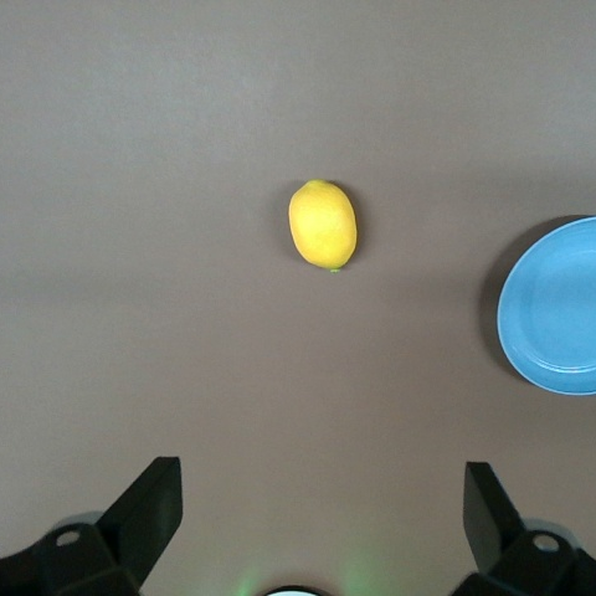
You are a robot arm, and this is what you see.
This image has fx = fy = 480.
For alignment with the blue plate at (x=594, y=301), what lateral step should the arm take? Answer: Right 26.9cm.
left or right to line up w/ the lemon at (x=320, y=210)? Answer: Left.
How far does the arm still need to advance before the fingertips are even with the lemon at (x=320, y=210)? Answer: Roughly 28.6cm.
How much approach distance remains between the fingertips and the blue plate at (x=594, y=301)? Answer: Roughly 35.7cm.
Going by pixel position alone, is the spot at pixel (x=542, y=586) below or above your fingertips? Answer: Below.
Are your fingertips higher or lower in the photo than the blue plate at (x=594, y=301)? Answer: Lower.
